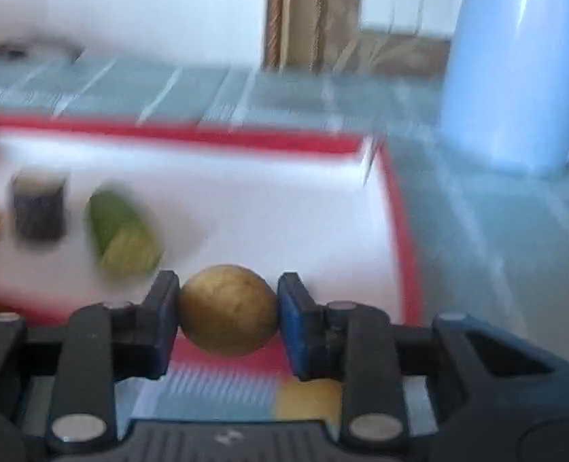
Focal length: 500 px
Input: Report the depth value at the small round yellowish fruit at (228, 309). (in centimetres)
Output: Estimated at 13.2 cm.
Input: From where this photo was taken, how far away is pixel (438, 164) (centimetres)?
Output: I'd say 42.9 cm.
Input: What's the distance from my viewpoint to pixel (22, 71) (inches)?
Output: It's roughly 22.3 in from the lens.
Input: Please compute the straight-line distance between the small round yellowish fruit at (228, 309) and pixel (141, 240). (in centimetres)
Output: 13.3 cm or so.
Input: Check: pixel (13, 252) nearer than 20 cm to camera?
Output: Nope.
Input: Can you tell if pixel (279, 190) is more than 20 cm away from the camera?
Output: Yep.
